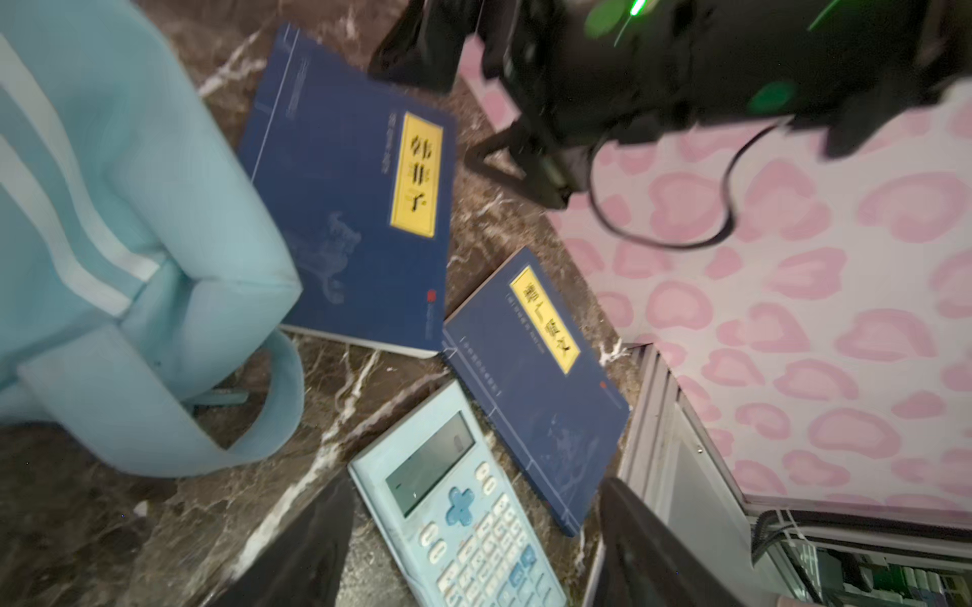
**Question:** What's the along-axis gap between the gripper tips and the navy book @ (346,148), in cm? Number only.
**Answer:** 18.3

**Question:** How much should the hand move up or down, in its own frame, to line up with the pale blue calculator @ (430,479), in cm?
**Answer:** down 8.4

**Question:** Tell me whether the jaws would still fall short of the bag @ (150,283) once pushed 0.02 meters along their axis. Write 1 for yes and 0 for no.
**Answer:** 1

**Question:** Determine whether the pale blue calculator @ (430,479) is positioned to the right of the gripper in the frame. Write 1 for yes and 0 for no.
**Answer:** 0

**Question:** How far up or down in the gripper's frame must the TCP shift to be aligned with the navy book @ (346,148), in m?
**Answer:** up 0.072

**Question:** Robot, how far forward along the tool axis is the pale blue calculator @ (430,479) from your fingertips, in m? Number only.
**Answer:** 0.070

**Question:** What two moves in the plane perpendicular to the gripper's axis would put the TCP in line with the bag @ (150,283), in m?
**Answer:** left 0.115, up 0.039

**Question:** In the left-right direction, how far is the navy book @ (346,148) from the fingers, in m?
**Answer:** left 0.081

